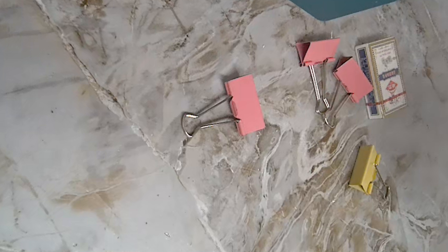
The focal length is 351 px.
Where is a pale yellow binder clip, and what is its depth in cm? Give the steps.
Pixel: (365, 170)
Endpoints: (359, 190), (372, 145)
Apparent size = sqrt((372 - 359)^2 + (190 - 145)^2) = 47 px
Physical size: about 5.2 cm
Depth = focal length * physical size / apparent size = 351 * 5.2 / 47 = 38.8 cm
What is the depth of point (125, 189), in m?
0.28
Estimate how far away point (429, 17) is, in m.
0.53
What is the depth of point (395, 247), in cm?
46.3
